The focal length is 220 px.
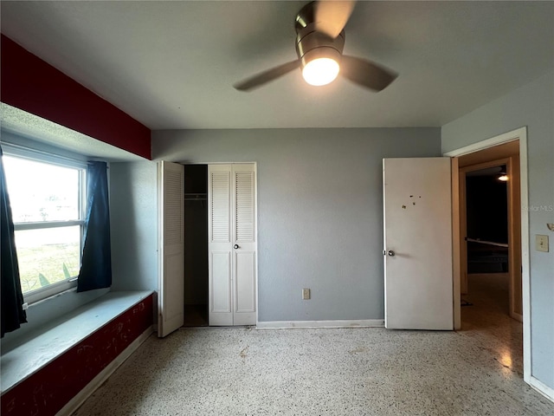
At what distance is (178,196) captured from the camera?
2.64m

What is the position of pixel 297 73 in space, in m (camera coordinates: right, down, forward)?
(0.15, -0.97, 1.56)

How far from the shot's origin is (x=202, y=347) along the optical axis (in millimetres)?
2223

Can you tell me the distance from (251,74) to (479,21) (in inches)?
51.6

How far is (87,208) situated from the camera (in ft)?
7.66

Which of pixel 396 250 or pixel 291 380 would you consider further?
pixel 396 250

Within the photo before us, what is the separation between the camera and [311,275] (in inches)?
102

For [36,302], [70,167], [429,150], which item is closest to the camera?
[36,302]

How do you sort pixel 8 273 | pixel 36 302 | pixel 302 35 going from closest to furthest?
pixel 302 35, pixel 8 273, pixel 36 302

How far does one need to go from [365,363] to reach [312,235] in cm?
131

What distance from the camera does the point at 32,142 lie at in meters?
1.82

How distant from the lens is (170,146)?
263cm

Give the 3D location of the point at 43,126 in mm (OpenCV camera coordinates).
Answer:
(-1626, -570, 1518)

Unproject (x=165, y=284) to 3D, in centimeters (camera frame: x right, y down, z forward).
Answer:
(-124, 85, 242)

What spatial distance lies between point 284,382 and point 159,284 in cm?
162

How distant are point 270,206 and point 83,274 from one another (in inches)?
81.3

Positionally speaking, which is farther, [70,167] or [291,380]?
[70,167]

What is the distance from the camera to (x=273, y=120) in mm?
2377

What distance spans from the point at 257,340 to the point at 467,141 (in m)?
3.04

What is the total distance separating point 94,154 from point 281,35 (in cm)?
225

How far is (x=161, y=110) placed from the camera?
2.12m

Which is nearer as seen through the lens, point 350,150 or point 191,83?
point 191,83

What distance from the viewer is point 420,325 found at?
8.05 feet
